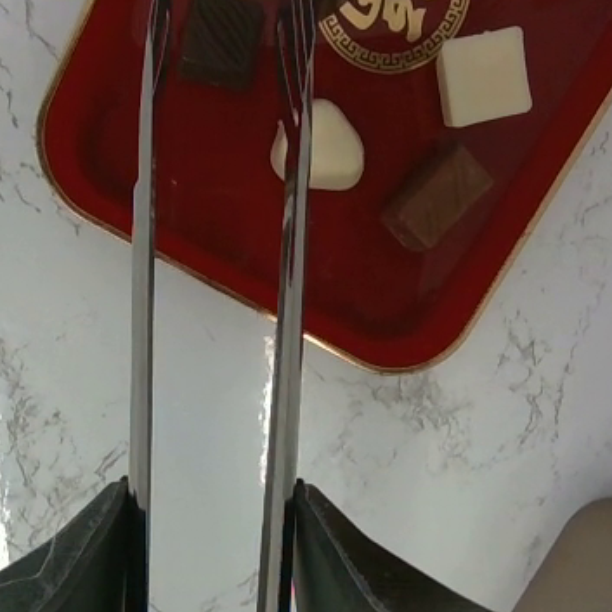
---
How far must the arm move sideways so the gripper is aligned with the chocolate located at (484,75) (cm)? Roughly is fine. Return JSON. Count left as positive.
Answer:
{"left_cm": -9}
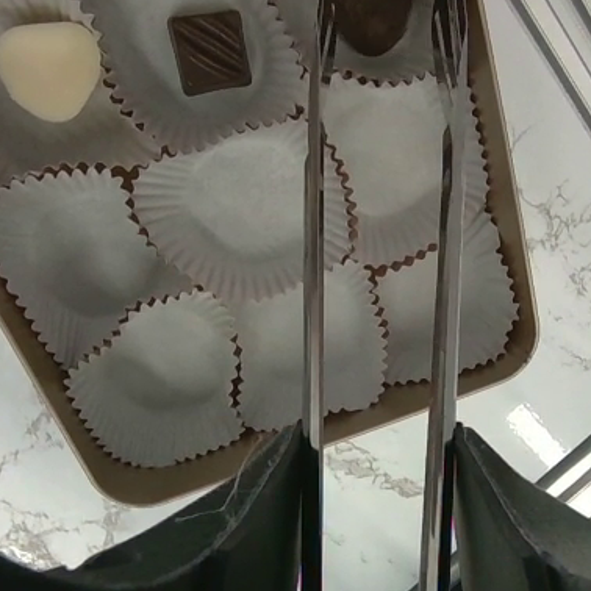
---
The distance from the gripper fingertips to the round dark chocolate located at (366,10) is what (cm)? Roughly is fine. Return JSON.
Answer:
{"estimate_cm": 16}
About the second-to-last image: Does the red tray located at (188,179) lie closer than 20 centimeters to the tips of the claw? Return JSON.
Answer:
{"estimate": true}
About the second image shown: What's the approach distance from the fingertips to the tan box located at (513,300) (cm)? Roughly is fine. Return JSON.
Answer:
{"estimate_cm": 11}
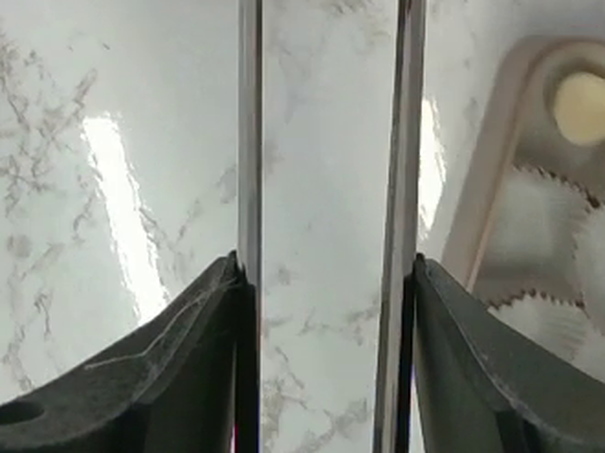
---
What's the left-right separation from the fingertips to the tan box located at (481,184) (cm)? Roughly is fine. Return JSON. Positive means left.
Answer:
{"left_cm": -7}
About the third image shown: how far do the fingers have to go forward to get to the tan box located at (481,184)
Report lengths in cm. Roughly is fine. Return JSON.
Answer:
{"estimate_cm": 12}
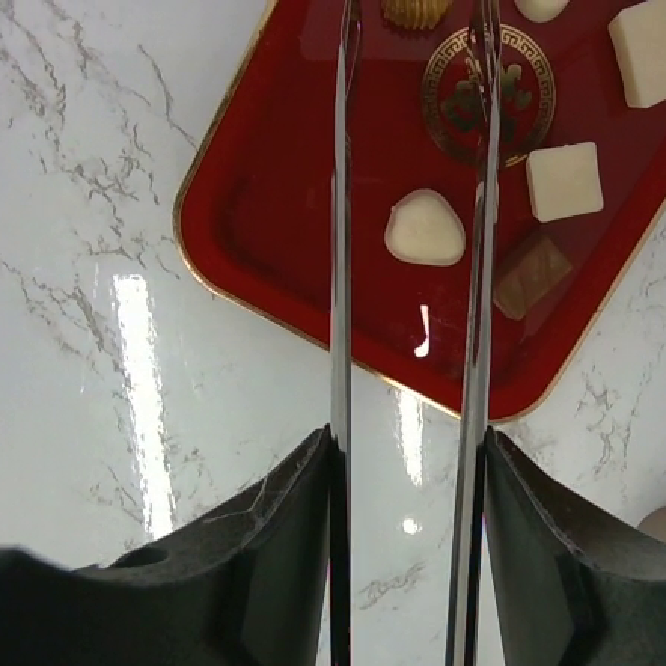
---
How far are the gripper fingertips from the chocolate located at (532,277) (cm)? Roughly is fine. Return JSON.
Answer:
{"estimate_cm": 12}
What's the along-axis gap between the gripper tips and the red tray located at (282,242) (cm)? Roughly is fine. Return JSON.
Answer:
{"estimate_cm": 12}
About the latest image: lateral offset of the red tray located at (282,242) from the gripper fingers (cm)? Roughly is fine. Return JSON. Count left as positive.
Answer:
{"left_cm": 5}
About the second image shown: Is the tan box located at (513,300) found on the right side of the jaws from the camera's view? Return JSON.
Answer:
{"estimate": true}
